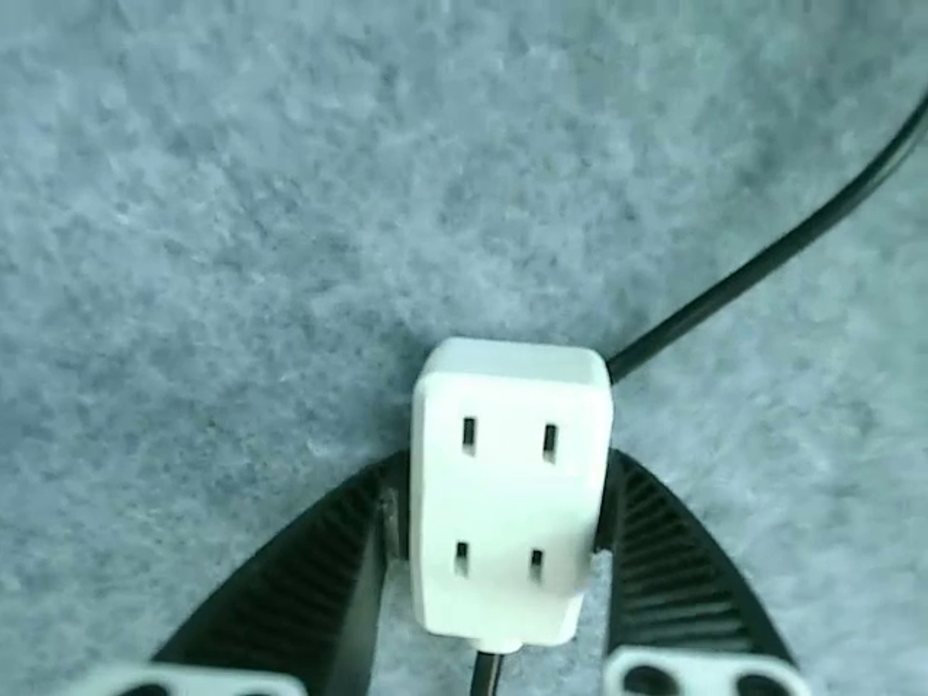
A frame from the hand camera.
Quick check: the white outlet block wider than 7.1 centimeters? No
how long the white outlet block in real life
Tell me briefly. About 5.5 centimeters.
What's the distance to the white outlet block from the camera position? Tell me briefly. Close to 10.2 centimeters.
